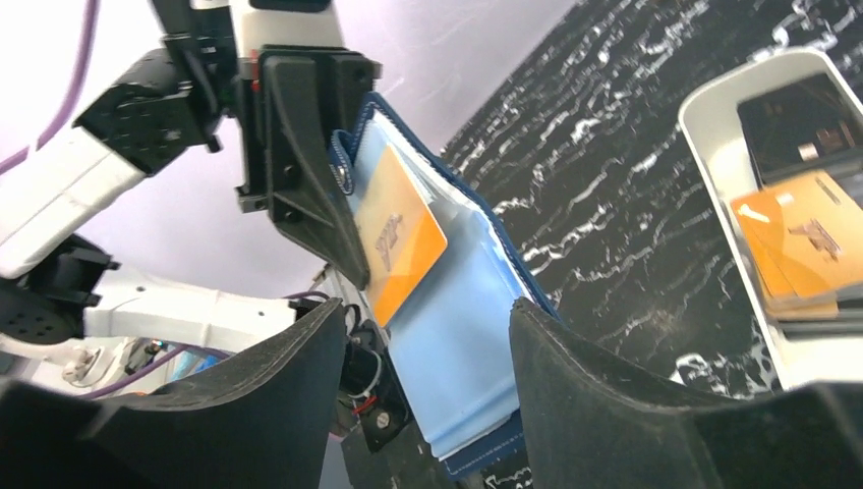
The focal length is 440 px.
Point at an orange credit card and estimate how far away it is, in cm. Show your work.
Position in the image: (403, 238)
Edges: (387, 146), (411, 293)
Apparent size = √((411 - 387)² + (293 - 146)²) = 149 px
Real size ≈ 6.5 cm
Depth = focal length · real size / apparent size = 440 · 6.5 / 149 = 19.2 cm
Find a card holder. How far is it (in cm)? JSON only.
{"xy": [448, 326], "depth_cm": 19.3}
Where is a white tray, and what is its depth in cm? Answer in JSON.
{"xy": [825, 359], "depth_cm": 29.6}
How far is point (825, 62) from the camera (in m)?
0.32
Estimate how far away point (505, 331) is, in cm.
17.0
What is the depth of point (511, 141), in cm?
68.3
